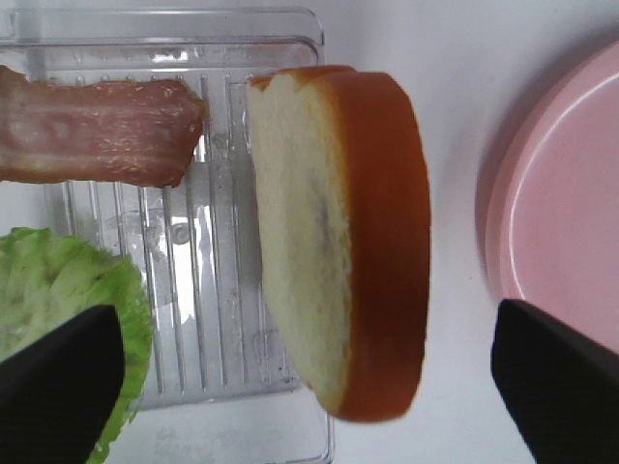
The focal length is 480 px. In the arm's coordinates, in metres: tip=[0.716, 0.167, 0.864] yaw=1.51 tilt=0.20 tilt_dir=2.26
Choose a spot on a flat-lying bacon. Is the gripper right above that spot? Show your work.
Flat-lying bacon: pixel (132, 132)
Going straight down, the gripper lands at: (292, 292)
Offset right in the image ≈ -0.063 m
Offset up in the image ≈ 0.042 m
Image right, in the arm's axes = (cos(yaw), sin(yaw)) = (cos(1.51), sin(1.51)) = (0.061, 0.998)
Image up, in the arm's axes = (-sin(yaw), cos(yaw)) = (-0.998, 0.061)
Move = offset right × image right + offset up × image up = -0.063 × (0.061, 0.998) + 0.042 × (-0.998, 0.061) = (-0.046, -0.060) m
New position = tip + move = (0.716, 0.167) + (-0.046, -0.060) = (0.670, 0.107) m
Distance to move = √((-0.046)² + (-0.060)²) = 0.076 m
Lined up (within 0.02 m)? 0.076 ≥ 0.02, so no
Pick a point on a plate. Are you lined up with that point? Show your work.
Plate: pixel (553, 210)
Going straight down, the gripper lands at: (292, 292)
Offset right in the image ≈ 0.153 m
Offset up in the image ≈ 0.002 m
Image right, in the arm's axes = (cos(yaw), sin(yaw)) = (cos(1.51), sin(1.51)) = (0.061, 0.998)
Image up, in the arm's axes = (-sin(yaw), cos(yaw)) = (-0.998, 0.061)
Move = offset right × image right + offset up × image up = 0.153 × (0.061, 0.998) + 0.002 × (-0.998, 0.061) = (0.007, 0.153) m
New position = tip + move = (0.716, 0.167) + (0.007, 0.153) = (0.723, 0.320) m
Distance to move = √(0.007² + 0.153²) = 0.153 m
Lined up (within 0.02 m)? 0.153 ≥ 0.02, so no
